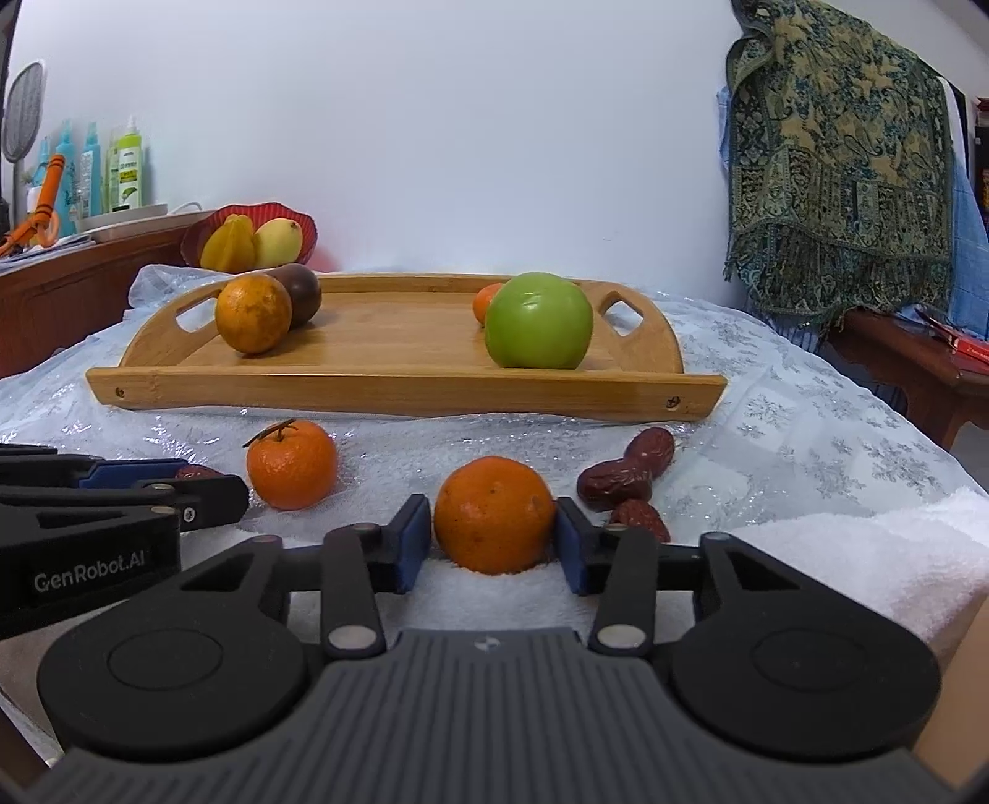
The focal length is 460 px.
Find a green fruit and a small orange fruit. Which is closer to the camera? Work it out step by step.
Green fruit: at (541, 319), depth ~ 22.7 cm
Small orange fruit: at (492, 520), depth ~ 12.1 cm
Comparison: 12.1 < 22.7
Answer: small orange fruit
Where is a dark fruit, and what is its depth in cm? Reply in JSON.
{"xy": [297, 277], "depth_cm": 31.9}
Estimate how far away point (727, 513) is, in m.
0.18
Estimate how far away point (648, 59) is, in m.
0.61
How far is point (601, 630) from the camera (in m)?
0.06
